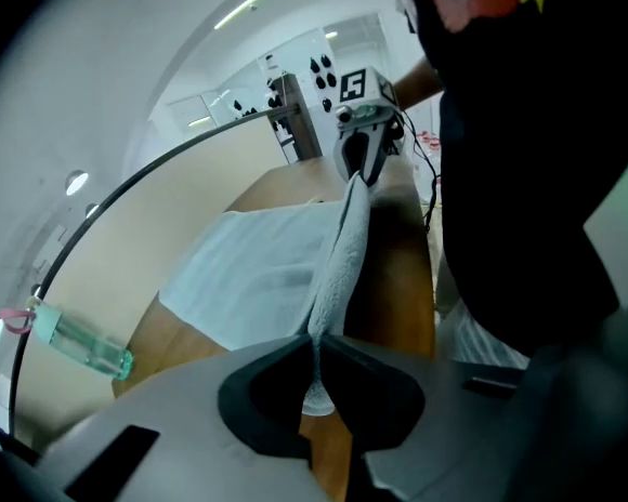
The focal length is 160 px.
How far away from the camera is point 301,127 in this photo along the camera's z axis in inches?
46.09

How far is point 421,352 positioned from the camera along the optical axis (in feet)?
0.39

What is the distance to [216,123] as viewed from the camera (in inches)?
106.85

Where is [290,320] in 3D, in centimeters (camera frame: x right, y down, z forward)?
(-2.8, 8.5, 18.8)

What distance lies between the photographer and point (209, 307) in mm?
239

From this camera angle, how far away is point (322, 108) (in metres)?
2.38

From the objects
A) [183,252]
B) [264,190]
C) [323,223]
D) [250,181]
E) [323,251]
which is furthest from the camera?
[250,181]

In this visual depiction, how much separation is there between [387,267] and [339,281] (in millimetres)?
103

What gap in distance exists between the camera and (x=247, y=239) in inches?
13.33

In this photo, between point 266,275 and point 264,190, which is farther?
point 264,190

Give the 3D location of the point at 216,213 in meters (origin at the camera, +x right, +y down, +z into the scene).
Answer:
(-0.348, -0.136, 0.525)

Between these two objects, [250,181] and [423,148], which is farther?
[423,148]

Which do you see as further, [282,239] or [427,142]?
[427,142]

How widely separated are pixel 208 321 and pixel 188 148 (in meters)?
0.54

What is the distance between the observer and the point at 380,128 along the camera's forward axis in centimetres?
20.6

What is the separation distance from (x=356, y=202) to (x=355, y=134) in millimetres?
158

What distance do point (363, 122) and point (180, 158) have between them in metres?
0.53

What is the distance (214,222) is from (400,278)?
1.735ft

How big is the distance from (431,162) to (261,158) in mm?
1319

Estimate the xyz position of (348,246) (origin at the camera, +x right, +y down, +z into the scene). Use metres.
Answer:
(0.029, -0.004, 0.139)

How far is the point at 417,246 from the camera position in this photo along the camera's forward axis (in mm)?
202

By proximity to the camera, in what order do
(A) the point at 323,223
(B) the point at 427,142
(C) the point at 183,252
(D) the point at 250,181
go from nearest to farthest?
(A) the point at 323,223
(C) the point at 183,252
(D) the point at 250,181
(B) the point at 427,142

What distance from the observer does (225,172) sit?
21.48 inches
